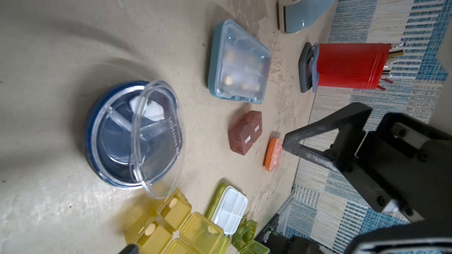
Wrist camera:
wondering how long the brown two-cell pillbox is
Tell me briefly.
close to 6.4cm
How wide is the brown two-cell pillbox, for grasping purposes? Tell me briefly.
Approximately 4.0cm.
